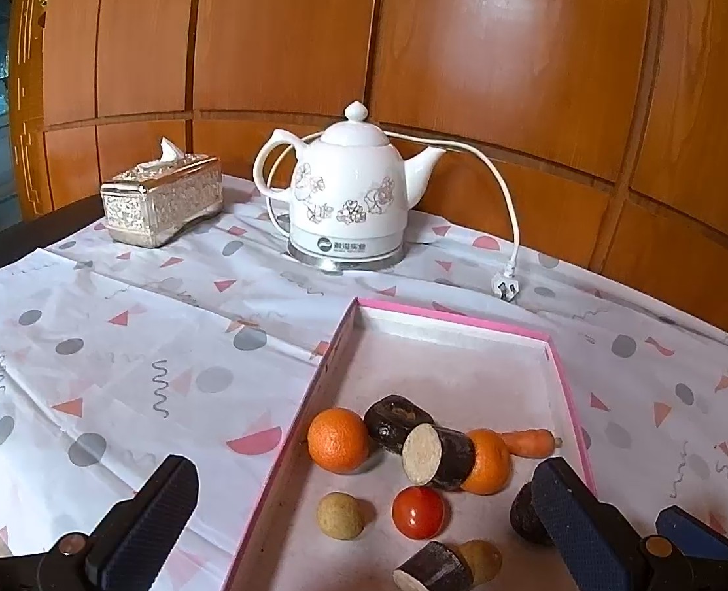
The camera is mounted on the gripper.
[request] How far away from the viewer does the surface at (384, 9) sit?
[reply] approximately 483 mm
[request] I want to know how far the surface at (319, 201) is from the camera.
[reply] approximately 444 mm
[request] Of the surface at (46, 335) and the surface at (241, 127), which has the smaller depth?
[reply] the surface at (46, 335)
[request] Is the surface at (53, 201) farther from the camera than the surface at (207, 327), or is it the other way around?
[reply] the surface at (53, 201)
